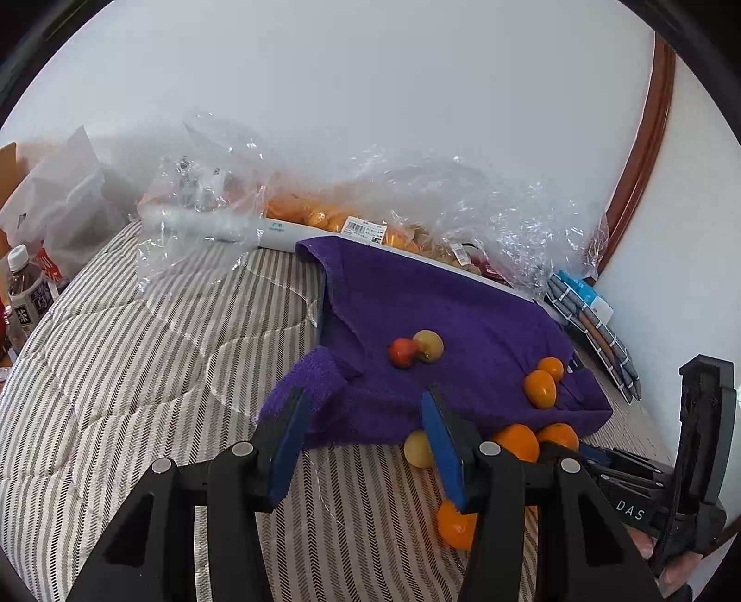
Prompt: I'm about to grab the red fruit near <402, 352>. How wide is it?
Response: 2.3cm

Prompt: Range to the orange near <518, 440>?
[a] 15.8cm [b] 7.9cm
Response: [a]

Prompt: When you look at this picture and think about how far things are from the camera, which would you say is nearer, the yellow-green fruit near <417, 452> or the purple towel?
[a] the yellow-green fruit [b] the purple towel
Response: [a]

